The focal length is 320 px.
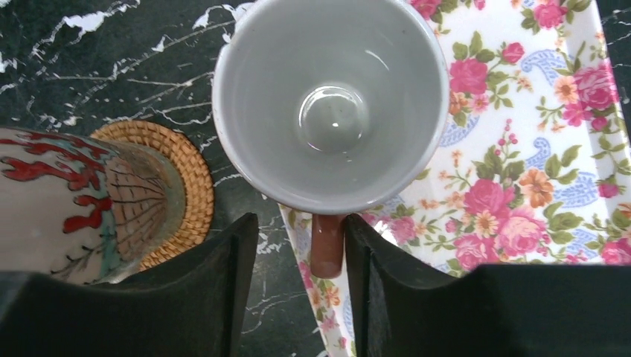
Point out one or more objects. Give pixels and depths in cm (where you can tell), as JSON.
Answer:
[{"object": "floral tray", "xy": [535, 148], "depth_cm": 20.6}, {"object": "white mug", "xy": [330, 111]}]

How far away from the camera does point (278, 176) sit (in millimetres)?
120

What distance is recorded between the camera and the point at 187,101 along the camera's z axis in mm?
219

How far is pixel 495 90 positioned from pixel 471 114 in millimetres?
21

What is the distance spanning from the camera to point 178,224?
0.714 feet

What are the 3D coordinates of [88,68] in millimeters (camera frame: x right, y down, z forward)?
(-157, -78, 220)

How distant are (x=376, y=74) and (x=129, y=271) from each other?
0.512ft

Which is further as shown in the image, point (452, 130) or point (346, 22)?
point (452, 130)

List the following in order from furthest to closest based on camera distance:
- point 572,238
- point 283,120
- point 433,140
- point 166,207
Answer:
1. point 572,238
2. point 166,207
3. point 283,120
4. point 433,140

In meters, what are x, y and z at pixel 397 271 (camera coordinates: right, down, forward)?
(0.020, 0.022, 0.079)

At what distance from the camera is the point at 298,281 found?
22.8 cm

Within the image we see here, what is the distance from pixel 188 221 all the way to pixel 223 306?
0.142 metres

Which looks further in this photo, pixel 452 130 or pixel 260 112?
pixel 452 130

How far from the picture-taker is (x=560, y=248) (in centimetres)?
21.1

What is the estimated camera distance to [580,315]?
0.102 ft

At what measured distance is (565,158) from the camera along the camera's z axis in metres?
0.206

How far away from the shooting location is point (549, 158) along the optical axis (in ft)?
0.677

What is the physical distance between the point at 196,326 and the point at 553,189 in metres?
0.228
